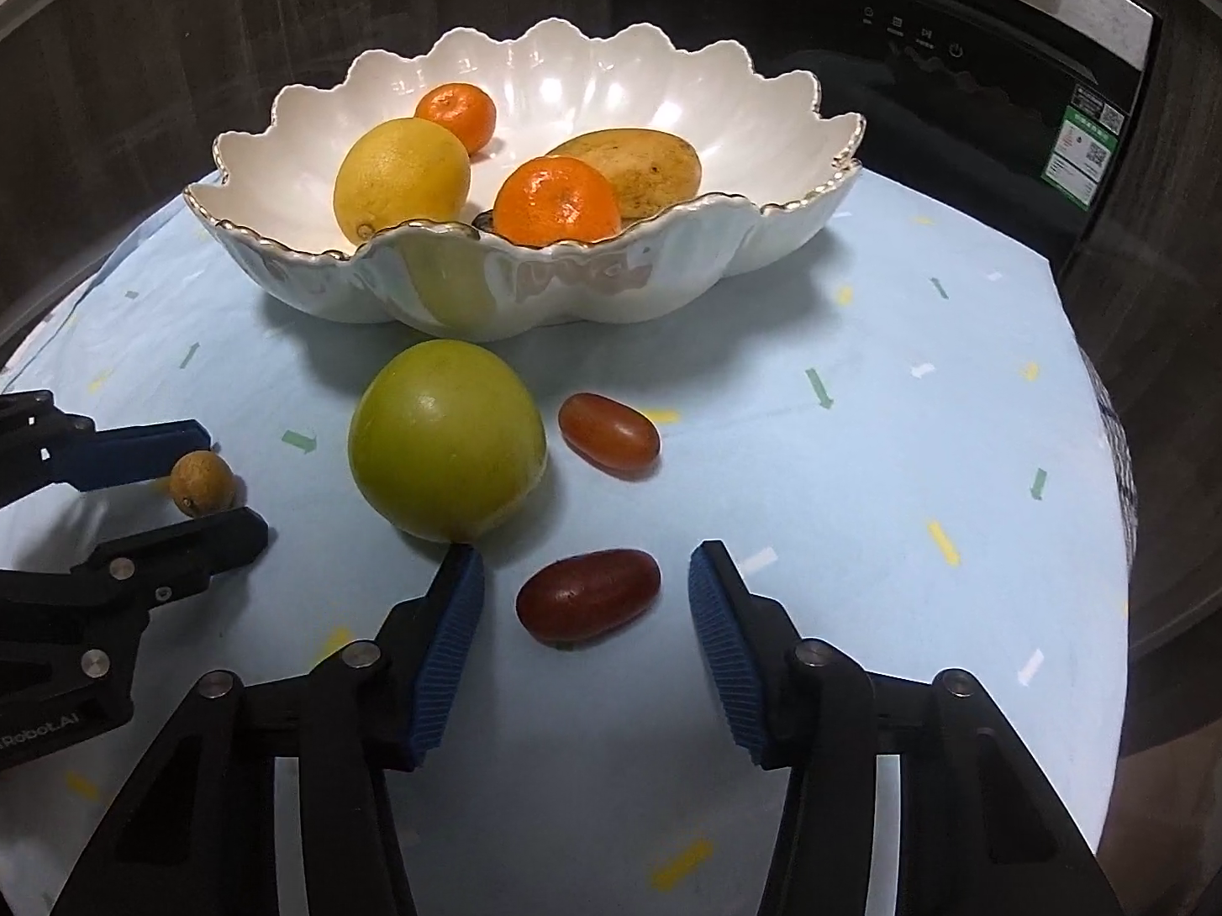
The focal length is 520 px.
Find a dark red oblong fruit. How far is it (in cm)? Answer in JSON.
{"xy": [575, 600], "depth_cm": 10.7}
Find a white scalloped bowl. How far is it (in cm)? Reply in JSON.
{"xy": [780, 167], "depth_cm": 19.9}
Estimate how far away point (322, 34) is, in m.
0.397
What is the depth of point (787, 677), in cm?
7.1
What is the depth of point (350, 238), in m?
0.176
